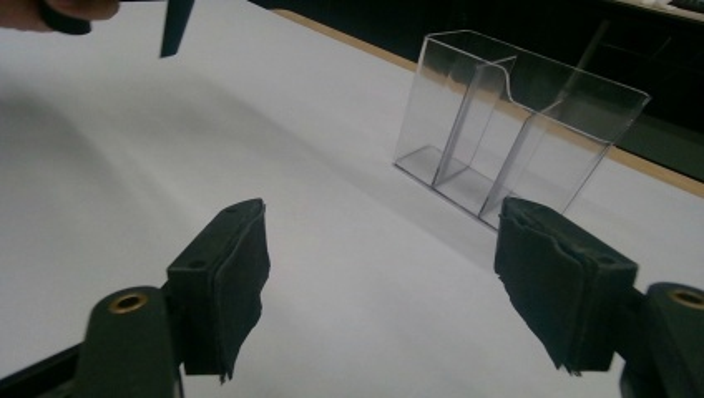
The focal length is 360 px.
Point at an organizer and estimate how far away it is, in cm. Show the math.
Position in the image: (517, 120)
Opposite edges: (409, 103), (594, 168)
Span in the image = sqrt((594 - 409)^2 + (168 - 103)^2) = 196 px
Real span ≈ 12.1 cm
Depth = focal length * real span / span in the image = 360 * 12.1 / 196 = 22.2 cm
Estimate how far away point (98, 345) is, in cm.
5.2
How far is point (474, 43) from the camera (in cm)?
26.6
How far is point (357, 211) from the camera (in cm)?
24.5
